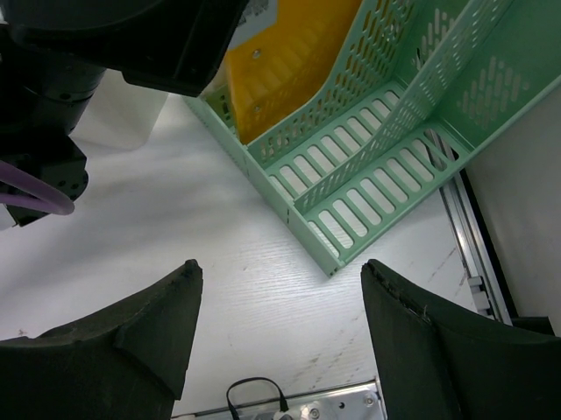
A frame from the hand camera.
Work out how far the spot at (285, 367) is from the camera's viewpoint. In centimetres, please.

~38.0 centimetres.

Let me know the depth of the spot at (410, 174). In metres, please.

~0.444 metres.

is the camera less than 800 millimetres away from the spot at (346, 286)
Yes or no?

Yes.

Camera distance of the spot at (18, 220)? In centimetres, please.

~27.1 centimetres.

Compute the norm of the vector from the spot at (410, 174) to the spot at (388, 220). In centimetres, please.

~7.2 centimetres.

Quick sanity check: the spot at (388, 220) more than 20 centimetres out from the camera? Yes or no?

Yes.

